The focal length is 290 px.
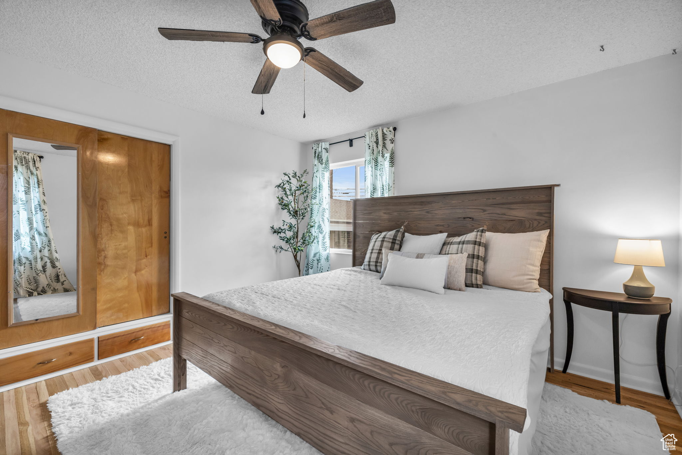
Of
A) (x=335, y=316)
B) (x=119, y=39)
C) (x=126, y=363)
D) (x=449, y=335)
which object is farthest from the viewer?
(x=126, y=363)

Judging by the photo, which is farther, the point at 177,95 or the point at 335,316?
the point at 177,95

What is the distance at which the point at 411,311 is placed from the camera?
160cm

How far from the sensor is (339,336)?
1283 mm

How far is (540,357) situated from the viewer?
4.99 ft

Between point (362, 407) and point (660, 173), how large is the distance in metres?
2.73

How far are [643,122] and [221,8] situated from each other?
3079 millimetres

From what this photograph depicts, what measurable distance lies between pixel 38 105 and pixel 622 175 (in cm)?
466

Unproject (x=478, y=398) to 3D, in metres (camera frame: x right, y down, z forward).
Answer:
(0.40, 0.50, 0.84)

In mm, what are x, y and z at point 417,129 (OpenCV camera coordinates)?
(898, -1143, 3377)

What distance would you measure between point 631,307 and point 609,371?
738 millimetres

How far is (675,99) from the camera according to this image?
209 cm

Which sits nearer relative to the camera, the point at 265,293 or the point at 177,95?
the point at 265,293

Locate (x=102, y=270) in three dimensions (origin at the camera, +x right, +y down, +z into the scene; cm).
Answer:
(-220, 39, 266)

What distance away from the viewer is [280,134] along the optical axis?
163 inches

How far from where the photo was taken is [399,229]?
3.08 m

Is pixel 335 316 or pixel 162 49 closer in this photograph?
pixel 335 316

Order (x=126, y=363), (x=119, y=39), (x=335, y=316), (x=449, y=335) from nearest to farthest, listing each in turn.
1. (x=449, y=335)
2. (x=335, y=316)
3. (x=119, y=39)
4. (x=126, y=363)

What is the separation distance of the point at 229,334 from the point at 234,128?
113 inches

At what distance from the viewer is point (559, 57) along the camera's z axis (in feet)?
7.10

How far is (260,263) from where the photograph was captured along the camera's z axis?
3996mm

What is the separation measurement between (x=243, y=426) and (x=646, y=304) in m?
2.64

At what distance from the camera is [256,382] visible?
1522 millimetres
